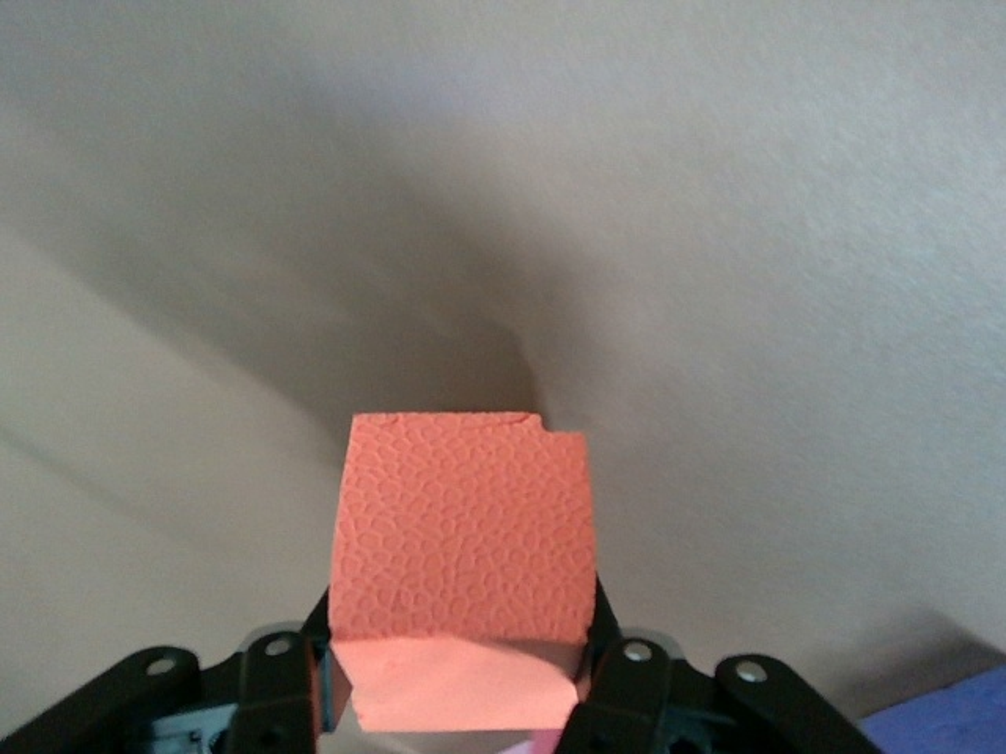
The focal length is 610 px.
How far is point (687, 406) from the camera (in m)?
0.179
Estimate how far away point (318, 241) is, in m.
0.171
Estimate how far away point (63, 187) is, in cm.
17.5
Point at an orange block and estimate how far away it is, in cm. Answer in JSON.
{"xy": [466, 556], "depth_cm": 13.6}
